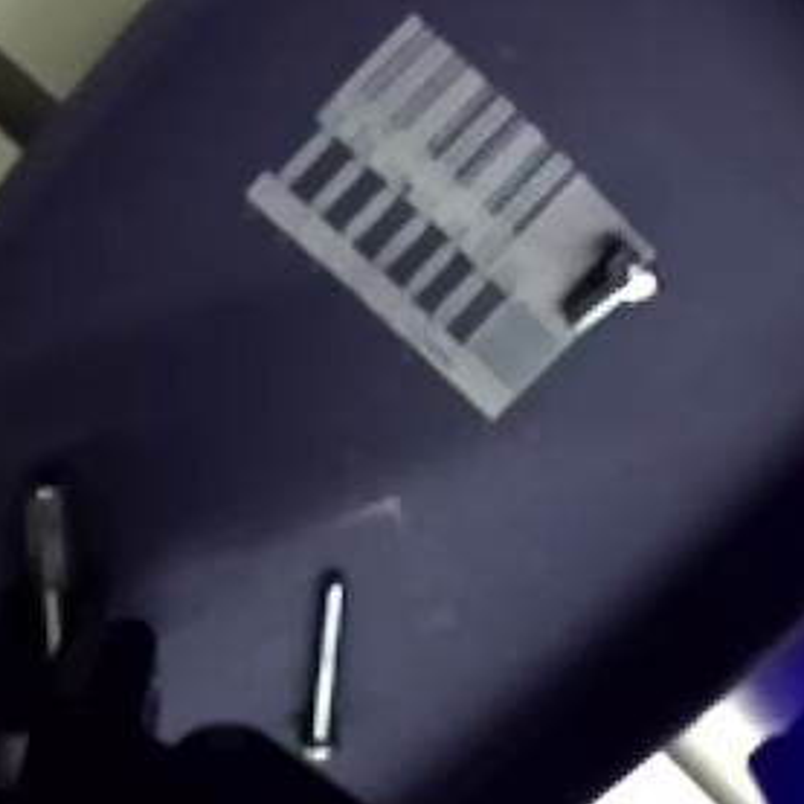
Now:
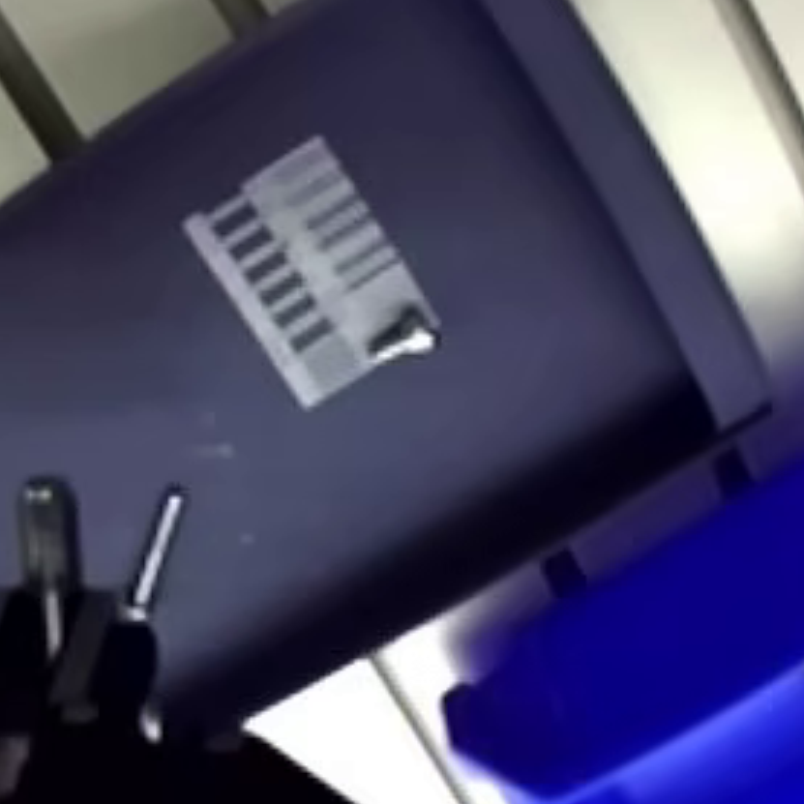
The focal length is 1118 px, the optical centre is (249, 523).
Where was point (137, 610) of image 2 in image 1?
[318, 750]
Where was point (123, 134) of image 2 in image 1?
[116, 78]
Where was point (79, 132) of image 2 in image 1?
[53, 96]
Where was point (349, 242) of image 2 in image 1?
[499, 161]
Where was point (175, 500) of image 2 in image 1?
[335, 592]
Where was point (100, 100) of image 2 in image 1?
[75, 49]
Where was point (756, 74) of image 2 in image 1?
out of view
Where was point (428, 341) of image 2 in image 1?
[649, 282]
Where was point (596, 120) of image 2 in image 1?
out of view
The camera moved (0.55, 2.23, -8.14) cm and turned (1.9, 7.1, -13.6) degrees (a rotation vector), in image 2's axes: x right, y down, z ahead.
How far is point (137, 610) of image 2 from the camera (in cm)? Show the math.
In image 1: (318, 750)
Lens distortion: small
With the camera's turn undone = (318, 750) rotated by (-1.9, -7.1, 13.6) degrees = (120, 783)
Parallax in y = 783 - 610 = 173 px
Pixels from centre = 783 - 523 = 260 px
Depth = (focal length * move down - pixels from centre * move ahead) / parallax = (1118 * 2.23 - 260 * (-8.14)) / 173 = (2493.14 - (-2116.4)) / 173 = 4609.54 / 173 = 26.6 cm
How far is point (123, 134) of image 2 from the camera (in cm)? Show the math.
In image 1: (116, 78)
Lens distortion: too large to triangulate
Depth by eye ~ 21.9 cm
